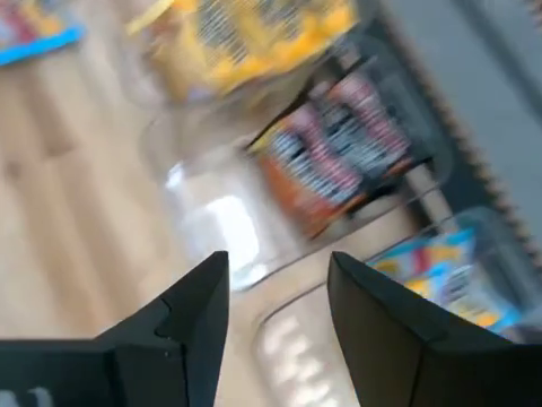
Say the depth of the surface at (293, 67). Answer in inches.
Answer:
~15.6 in.
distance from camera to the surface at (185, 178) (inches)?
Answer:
~16.4 in.
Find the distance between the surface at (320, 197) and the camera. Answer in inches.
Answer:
~14.3 in.
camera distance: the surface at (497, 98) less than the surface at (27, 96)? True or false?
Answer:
False.
